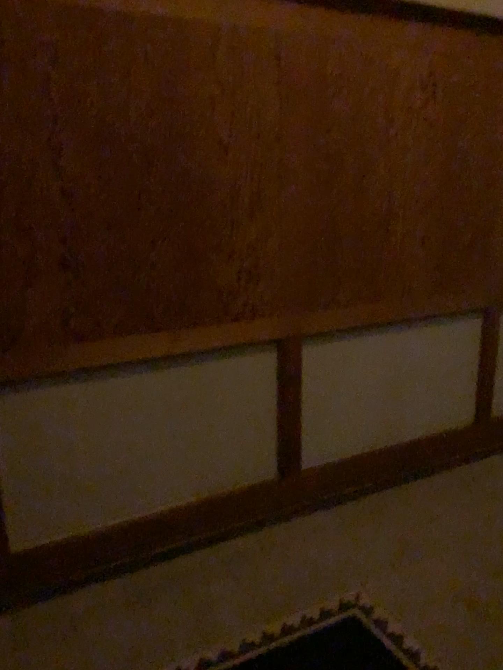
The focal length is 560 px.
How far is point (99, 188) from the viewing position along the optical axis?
6.35 feet

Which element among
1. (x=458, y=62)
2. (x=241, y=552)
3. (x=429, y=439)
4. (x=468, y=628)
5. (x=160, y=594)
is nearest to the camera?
(x=468, y=628)

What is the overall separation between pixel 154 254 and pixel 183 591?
1.28 metres

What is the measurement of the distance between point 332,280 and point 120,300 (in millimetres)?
952

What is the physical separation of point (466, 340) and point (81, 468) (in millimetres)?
2051

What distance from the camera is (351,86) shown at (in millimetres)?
2309

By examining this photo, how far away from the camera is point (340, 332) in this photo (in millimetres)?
2580

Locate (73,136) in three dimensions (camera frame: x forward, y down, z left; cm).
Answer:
(186, -64, 59)

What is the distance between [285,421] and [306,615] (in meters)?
0.81

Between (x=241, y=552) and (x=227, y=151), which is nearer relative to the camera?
(x=227, y=151)

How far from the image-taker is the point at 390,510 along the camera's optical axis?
2633 mm

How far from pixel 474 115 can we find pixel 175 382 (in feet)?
6.16

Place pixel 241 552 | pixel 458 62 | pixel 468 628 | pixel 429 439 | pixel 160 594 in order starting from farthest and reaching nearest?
pixel 429 439, pixel 458 62, pixel 241 552, pixel 160 594, pixel 468 628

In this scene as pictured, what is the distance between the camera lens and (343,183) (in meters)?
2.39

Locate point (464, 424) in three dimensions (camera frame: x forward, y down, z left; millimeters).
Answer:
(3115, 538, -1189)

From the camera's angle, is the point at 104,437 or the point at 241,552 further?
the point at 241,552

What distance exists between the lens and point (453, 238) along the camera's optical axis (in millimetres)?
2758

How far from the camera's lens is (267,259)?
2.31 metres

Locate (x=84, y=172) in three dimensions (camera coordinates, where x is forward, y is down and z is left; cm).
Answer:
(190, -53, 57)

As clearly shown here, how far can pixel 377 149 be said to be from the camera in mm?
2439

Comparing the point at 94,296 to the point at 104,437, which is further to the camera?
the point at 104,437

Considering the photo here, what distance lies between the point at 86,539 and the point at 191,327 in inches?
36.6

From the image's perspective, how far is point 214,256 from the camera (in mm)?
2197
